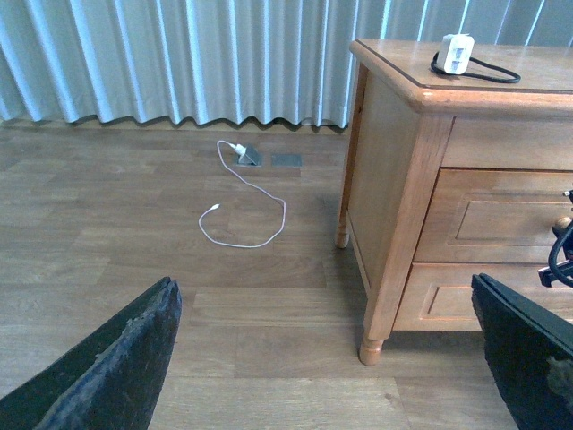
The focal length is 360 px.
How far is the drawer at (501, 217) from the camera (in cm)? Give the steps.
Physical span ≈ 17.8 cm
Endpoints: (427, 215), (558, 219)
Apparent span = √((558 - 427)² + (219 - 215)²) = 131 px
Distance = focal length × physical span / apparent span = 360 × 17.8 / 131 = 48.9 cm
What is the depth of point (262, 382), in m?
0.64
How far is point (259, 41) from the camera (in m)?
1.58
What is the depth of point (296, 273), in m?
0.89
